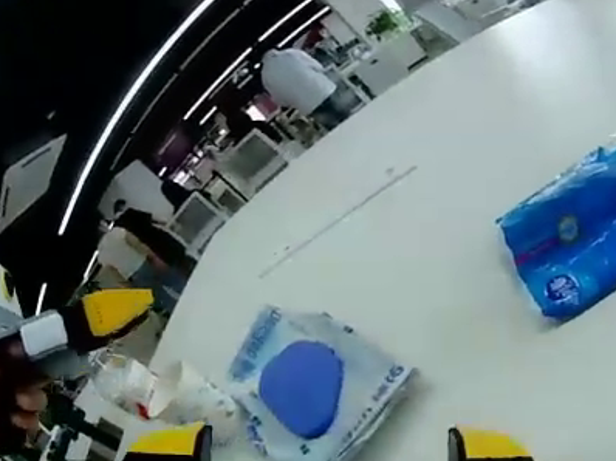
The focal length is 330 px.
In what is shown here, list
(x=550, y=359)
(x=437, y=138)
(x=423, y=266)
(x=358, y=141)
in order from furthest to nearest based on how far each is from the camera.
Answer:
1. (x=358, y=141)
2. (x=437, y=138)
3. (x=423, y=266)
4. (x=550, y=359)

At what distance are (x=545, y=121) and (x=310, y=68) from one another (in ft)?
8.137

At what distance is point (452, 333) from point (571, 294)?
84mm

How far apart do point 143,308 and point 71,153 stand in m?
4.568

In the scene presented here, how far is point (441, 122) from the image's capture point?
453mm

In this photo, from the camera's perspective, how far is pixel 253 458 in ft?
0.757

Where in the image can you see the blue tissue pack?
[598, 228]

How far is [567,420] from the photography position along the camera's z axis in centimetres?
9.8

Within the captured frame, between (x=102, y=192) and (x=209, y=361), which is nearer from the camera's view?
(x=209, y=361)

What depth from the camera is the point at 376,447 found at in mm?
165

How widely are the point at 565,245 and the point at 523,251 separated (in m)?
0.032

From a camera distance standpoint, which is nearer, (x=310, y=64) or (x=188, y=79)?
(x=310, y=64)

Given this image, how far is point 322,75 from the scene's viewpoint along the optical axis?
98.18 inches

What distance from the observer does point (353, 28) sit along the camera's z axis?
4.470m

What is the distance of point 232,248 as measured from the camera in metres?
0.819

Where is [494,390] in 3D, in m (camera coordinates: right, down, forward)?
(0.101, 0.083, 0.140)

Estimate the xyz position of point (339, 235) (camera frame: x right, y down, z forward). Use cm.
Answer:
(4.0, 0.7, 41.8)

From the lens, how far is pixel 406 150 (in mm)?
466
